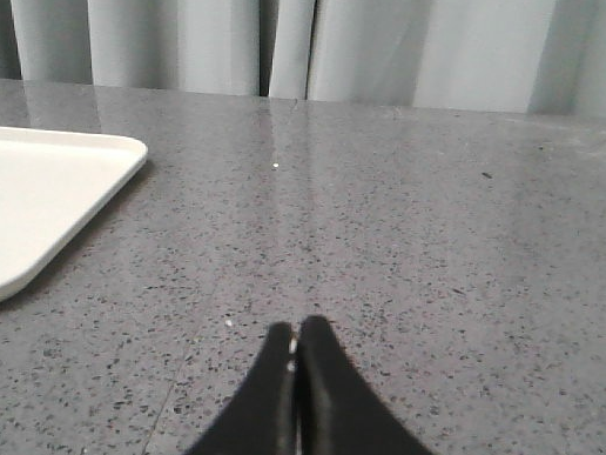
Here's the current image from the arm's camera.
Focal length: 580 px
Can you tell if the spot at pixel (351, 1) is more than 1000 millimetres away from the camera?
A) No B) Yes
A
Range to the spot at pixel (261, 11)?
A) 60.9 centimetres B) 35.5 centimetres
A
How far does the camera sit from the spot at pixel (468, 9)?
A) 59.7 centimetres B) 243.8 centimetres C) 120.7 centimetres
A
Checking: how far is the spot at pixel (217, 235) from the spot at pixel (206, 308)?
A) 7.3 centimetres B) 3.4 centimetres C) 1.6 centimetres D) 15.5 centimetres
A
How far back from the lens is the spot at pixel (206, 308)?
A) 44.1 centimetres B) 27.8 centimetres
B
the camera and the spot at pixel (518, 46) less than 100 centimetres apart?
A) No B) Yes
B
